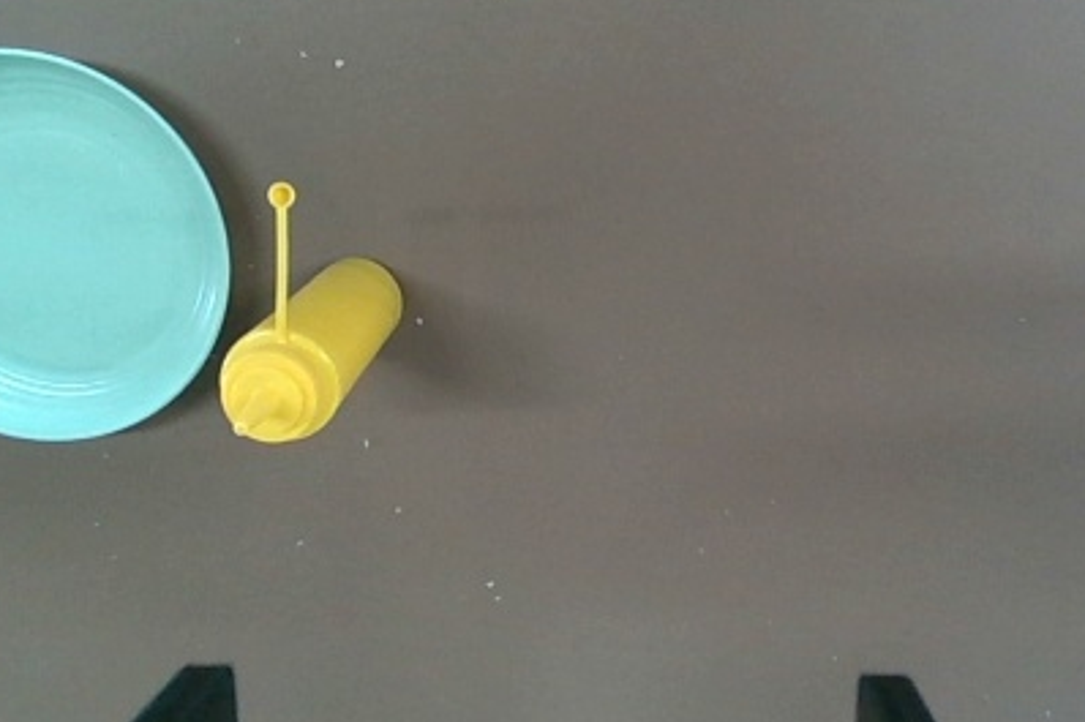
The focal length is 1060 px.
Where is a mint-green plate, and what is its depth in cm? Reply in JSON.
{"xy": [23, 241], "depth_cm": 53.8}
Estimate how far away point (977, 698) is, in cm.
61.8
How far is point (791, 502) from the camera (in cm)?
58.5
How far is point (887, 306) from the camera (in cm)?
55.7
